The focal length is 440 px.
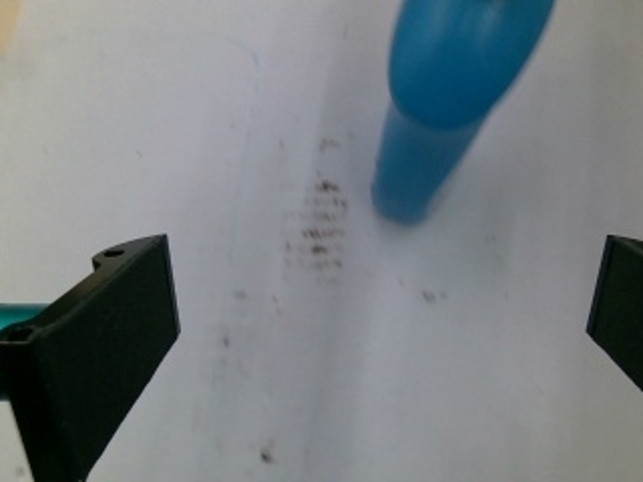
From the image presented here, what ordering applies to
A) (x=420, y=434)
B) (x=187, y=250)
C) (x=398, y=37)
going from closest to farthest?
(x=398, y=37), (x=420, y=434), (x=187, y=250)

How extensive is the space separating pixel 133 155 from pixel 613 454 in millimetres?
379

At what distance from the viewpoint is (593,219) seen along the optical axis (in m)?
0.292

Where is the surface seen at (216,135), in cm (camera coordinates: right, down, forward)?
(-7.7, -7.8, 32.6)

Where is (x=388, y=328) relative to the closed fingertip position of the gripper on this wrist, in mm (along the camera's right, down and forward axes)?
(29, 50, 172)

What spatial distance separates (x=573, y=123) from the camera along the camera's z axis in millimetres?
308

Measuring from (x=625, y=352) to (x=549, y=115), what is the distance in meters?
0.275

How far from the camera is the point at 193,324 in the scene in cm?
29.5

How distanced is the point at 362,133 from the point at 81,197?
0.683ft

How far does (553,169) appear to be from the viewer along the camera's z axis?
30.2 cm

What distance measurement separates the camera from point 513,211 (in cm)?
29.7

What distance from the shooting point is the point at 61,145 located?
0.332 meters

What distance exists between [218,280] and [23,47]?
0.820 feet

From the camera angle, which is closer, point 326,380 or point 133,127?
point 326,380

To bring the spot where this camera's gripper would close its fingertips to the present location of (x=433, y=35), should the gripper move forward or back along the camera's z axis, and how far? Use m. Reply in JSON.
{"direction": "forward", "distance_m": 0.031}

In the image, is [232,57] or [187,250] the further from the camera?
[232,57]

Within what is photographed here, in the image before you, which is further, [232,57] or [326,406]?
[232,57]

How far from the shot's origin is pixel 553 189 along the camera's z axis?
29.8cm

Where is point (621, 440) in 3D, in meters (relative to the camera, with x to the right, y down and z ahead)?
(0.187, 0.124, 0.259)

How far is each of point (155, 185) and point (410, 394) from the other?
22.8 cm

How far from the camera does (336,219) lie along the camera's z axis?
0.304 meters

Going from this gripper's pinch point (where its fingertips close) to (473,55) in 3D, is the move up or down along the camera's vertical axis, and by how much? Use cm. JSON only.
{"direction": "up", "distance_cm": 6.9}

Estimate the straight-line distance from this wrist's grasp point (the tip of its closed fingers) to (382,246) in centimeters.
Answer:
18.7

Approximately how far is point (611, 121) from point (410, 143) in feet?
0.710

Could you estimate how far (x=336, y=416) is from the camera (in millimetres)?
275

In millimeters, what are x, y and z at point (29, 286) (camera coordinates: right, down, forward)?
(-201, 31, 309)

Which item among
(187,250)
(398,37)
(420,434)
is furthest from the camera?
(187,250)
